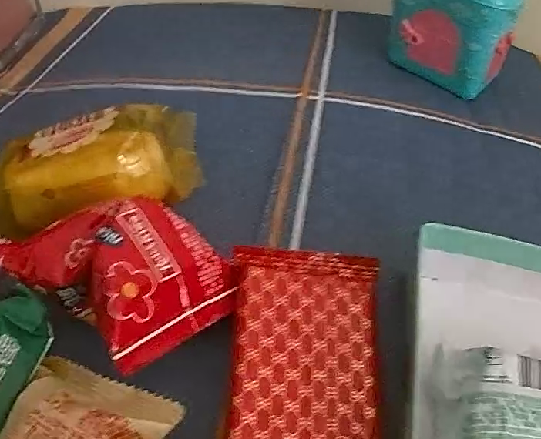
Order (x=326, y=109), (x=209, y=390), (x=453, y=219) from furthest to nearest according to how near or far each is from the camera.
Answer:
(x=326, y=109) > (x=453, y=219) > (x=209, y=390)

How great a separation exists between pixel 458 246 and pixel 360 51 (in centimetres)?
20.4

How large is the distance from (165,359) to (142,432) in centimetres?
4.5

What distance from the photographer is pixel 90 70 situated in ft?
1.042

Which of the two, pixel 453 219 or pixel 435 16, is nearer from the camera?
pixel 453 219

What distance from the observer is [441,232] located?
0.587ft

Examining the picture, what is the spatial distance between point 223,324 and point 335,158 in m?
0.111

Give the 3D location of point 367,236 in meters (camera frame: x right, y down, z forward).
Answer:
(0.044, 0.006, 0.212)

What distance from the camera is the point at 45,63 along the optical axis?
0.336m

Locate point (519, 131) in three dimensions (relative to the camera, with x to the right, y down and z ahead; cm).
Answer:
(16.5, -6.7, 28.2)

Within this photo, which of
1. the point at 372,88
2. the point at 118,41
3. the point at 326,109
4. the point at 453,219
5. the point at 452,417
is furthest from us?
the point at 118,41

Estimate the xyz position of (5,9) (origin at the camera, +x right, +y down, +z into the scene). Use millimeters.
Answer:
(-208, -196, 333)

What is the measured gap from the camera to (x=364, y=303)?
17.9cm

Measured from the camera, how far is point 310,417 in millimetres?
145

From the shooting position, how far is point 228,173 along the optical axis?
9.27 inches

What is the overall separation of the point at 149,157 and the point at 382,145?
0.416 feet

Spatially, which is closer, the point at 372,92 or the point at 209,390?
the point at 209,390

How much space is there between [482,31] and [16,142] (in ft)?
0.902

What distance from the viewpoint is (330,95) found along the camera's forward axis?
287mm

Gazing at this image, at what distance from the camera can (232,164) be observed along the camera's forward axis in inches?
9.44

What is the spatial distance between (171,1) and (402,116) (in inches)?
10.07

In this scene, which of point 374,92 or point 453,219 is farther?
point 374,92

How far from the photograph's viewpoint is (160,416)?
5.15 inches
